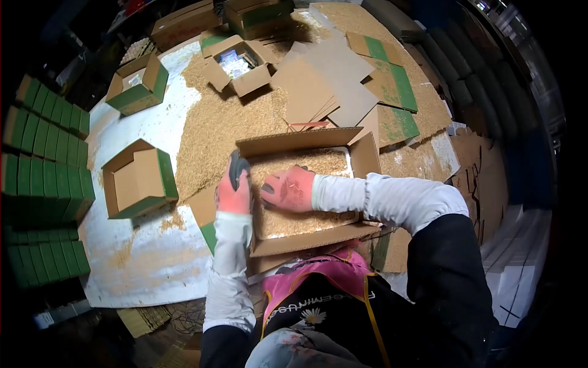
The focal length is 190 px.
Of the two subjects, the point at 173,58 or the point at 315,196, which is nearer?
the point at 315,196

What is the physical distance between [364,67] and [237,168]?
0.632 metres

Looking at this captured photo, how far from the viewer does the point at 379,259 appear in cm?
109.9

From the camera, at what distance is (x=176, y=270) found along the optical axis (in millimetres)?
576

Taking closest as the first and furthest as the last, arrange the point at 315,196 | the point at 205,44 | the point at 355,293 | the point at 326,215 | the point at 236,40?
the point at 355,293 < the point at 315,196 < the point at 326,215 < the point at 236,40 < the point at 205,44

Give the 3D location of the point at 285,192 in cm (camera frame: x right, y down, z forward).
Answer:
(-0.1, 1.9, 31.7)

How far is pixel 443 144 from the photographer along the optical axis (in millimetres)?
694

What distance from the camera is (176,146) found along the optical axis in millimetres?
648

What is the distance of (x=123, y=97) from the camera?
1.755ft

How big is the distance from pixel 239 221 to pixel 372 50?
2.872ft

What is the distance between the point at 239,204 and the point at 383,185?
227mm

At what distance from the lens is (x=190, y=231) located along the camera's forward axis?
60.4 centimetres

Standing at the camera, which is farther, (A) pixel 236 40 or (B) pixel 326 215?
(A) pixel 236 40

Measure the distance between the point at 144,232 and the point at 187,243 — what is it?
22.4 centimetres

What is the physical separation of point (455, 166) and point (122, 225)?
5.398ft

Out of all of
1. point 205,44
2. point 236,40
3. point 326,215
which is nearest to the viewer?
point 326,215

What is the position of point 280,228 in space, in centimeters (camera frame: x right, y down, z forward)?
(-1.2, 10.2, 40.0)

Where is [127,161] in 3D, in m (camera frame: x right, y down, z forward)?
(-0.566, -0.071, 0.492)

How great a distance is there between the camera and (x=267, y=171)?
0.407 metres

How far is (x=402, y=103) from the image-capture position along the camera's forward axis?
1.943ft

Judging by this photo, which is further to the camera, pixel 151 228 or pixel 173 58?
pixel 173 58

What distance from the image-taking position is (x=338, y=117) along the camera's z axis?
0.586m

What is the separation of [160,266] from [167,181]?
352 mm
